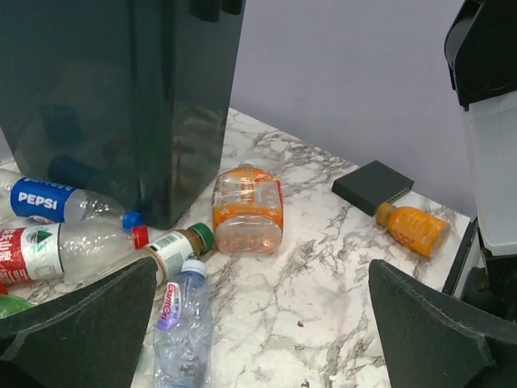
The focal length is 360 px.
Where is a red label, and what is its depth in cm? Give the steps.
Location: (5, 267)
Opposite edges: (1, 229), (8, 283)
Apparent span = √((8 - 1)² + (283 - 229)²) = 54 px
Actual span ≈ 6.4 cm
Depth = focal length × actual span / apparent span = 360 × 6.4 / 54 = 42.7 cm
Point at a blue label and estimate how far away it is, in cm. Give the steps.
Location: (40, 199)
Opposite edges: (11, 194), (65, 205)
Apparent span = √((65 - 11)² + (205 - 194)²) = 55 px
Actual span ≈ 7.5 cm
Depth = focal length × actual span / apparent span = 360 × 7.5 / 55 = 49.1 cm
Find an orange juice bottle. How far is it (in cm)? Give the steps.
Location: (415, 229)
Opposite edges: (377, 209), (443, 243)
Apparent span = √((443 - 377)² + (243 - 209)²) = 74 px
Actual span ≈ 12.4 cm
Depth = focal length × actual span / apparent span = 360 × 12.4 / 74 = 60.3 cm
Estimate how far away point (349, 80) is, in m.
0.763
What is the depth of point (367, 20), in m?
0.691
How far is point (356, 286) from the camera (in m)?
0.524
